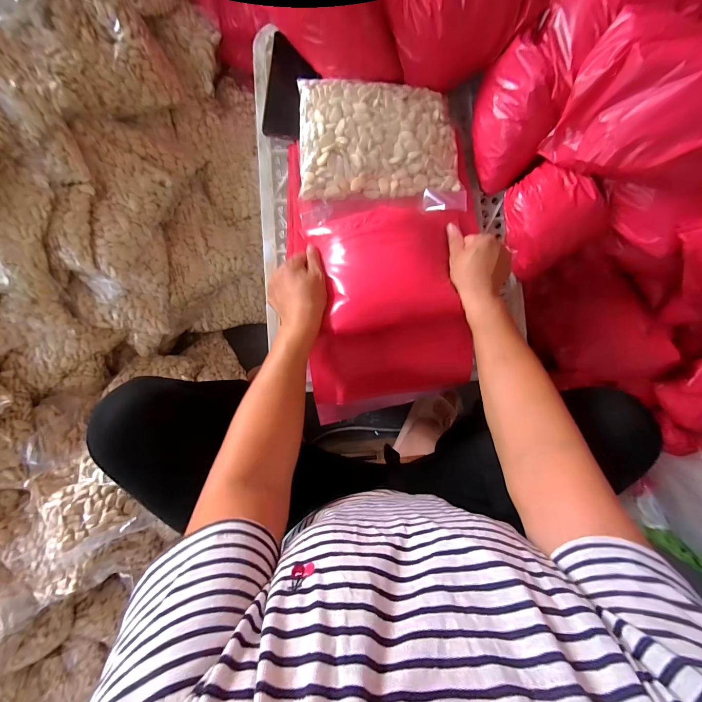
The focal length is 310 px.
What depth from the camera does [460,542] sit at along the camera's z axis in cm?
23.9

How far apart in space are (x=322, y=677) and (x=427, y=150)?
1.862 feet

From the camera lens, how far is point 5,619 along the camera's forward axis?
0.53 m

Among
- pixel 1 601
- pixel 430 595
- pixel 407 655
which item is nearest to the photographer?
pixel 407 655

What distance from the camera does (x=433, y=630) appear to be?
18.7cm

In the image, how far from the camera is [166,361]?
682mm

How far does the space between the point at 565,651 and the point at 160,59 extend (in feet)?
3.06

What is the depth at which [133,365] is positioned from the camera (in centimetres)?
65.5

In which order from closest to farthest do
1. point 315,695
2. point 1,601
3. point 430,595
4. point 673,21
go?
1. point 315,695
2. point 430,595
3. point 673,21
4. point 1,601

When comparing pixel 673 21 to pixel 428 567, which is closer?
pixel 428 567

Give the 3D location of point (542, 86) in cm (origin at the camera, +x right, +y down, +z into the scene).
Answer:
(24.2, -33.4, 39.2)

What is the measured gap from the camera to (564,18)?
374 millimetres

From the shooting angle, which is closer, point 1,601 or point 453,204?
point 453,204

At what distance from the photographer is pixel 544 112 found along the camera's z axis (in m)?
0.41

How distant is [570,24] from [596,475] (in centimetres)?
51.8

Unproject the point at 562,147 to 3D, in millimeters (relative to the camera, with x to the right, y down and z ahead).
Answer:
(286, -275, 419)

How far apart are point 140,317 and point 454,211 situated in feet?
1.97

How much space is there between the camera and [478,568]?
8.67 inches

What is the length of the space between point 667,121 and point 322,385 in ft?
1.71

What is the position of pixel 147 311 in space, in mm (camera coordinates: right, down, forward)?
(-398, -78, 606)

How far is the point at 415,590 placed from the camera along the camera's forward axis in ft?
0.69

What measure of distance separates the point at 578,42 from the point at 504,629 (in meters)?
0.60

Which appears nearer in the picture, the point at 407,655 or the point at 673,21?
the point at 407,655
